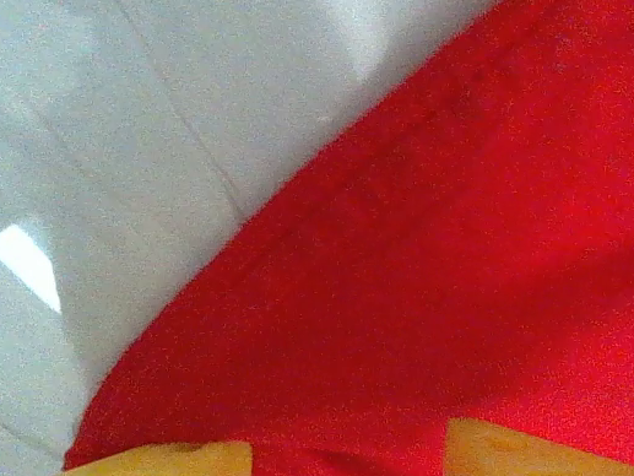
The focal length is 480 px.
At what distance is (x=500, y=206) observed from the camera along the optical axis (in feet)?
0.302

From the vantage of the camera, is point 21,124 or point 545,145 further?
point 545,145

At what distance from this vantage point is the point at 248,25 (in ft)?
0.222

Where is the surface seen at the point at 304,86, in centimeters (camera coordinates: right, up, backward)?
(-0.2, 2.2, -7.3)

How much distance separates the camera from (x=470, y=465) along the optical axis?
0.074 meters

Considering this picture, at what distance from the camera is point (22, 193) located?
71 millimetres

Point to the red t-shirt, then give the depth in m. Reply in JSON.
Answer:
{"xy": [507, 248], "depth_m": 0.096}

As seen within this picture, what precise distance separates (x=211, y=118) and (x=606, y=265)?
0.087m

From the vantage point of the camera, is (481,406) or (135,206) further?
(481,406)

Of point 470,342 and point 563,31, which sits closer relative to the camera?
point 563,31

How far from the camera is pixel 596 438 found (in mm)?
116

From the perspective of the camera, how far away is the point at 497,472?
0.065 meters

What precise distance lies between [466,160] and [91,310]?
70mm

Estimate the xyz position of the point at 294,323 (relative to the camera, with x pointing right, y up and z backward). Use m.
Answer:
(-0.004, -0.016, -0.090)

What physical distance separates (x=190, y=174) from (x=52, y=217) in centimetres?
2.1

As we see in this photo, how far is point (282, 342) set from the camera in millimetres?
91

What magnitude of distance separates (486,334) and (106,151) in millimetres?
81

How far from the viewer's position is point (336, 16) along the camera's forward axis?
6.9 centimetres
